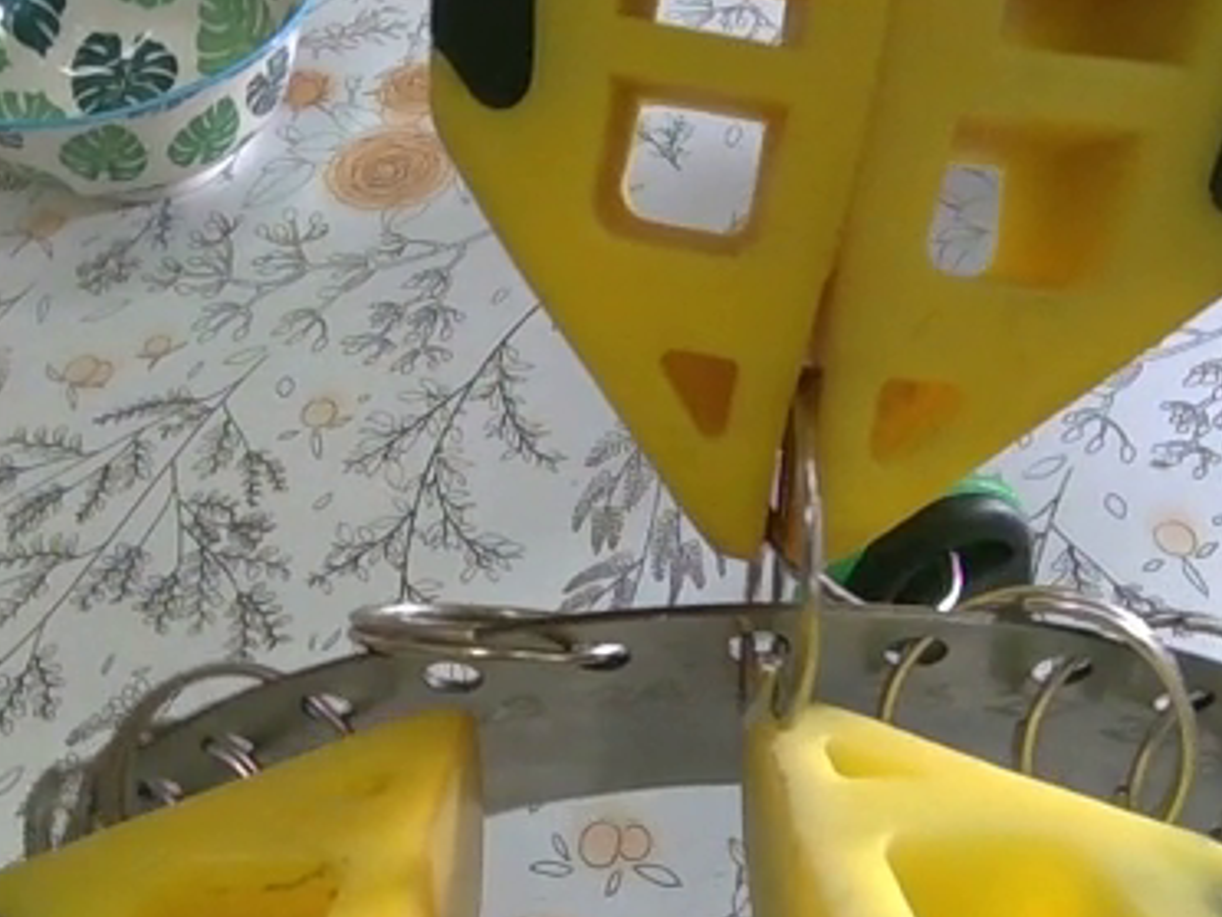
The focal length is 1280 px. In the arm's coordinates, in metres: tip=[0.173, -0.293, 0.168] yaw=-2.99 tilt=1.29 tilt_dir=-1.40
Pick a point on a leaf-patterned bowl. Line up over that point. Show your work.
Leaf-patterned bowl: pixel (106, 47)
Spot straight below the gripper: (613, 766)
Gap right in the image ≈ -0.170 m
Gap up in the image ≈ 0.317 m
Image right, in the arm's axes = (cos(yaw), sin(yaw)) = (cos(-2.99), sin(-2.99)) = (-0.989, -0.151)
Image up, in the arm's axes = (-sin(yaw), cos(yaw)) = (0.151, -0.989)
Move = gap right × image right + gap up × image up = -0.170 × (-0.989, -0.151) + 0.317 × (0.151, -0.989) = (0.216, -0.288) m
Goal = tip + move = (0.173, -0.293) + (0.216, -0.288) = (0.389, -0.581) m
Length of the move = √(0.216² + (-0.288)²) = 0.360 m
Already lined up (within 0.02 m)? 0.360 ≥ 0.02, so no
